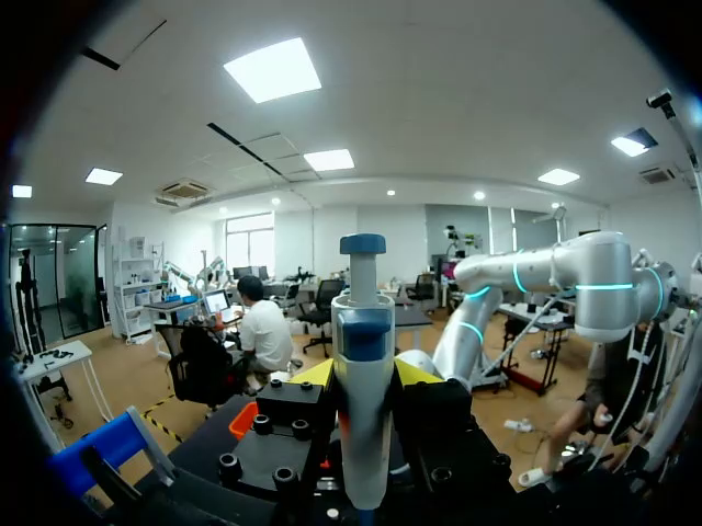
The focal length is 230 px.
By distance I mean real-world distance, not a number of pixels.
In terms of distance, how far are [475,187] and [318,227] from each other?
137.48 inches

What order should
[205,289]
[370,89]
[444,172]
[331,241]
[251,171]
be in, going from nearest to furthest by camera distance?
[370,89] → [205,289] → [251,171] → [444,172] → [331,241]

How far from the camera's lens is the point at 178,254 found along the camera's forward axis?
13.546 ft

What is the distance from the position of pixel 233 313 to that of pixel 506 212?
6.178 m

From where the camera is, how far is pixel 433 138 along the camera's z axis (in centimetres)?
230.1

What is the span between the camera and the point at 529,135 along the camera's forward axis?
174.0cm

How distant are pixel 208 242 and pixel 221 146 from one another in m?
4.095

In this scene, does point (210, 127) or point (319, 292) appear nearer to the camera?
point (210, 127)

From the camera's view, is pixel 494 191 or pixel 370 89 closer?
pixel 370 89

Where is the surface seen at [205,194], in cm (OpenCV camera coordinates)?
(-294.5, -150.3, 348.8)

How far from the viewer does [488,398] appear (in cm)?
166.7

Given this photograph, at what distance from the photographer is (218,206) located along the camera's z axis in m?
4.202

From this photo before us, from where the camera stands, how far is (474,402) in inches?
65.06

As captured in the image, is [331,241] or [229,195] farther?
[331,241]

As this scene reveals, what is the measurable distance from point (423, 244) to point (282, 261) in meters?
3.353

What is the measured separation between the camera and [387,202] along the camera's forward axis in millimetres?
5020

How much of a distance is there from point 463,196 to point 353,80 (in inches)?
145.50

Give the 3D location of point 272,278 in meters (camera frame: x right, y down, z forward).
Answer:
(-2.121, 0.116, 5.261)

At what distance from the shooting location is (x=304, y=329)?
374.4cm

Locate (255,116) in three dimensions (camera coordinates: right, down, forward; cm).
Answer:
(-101.0, -149.0, 165.9)

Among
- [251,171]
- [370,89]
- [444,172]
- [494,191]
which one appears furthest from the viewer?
[494,191]

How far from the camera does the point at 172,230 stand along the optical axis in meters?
3.939

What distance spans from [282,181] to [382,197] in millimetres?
2063
